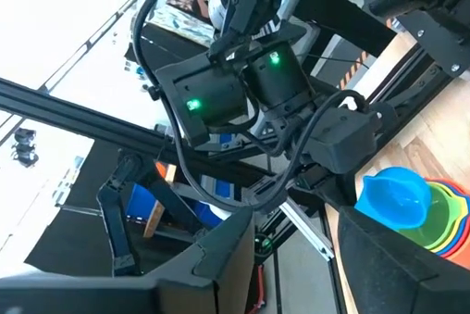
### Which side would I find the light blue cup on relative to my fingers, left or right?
Right

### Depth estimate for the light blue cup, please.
28.5cm

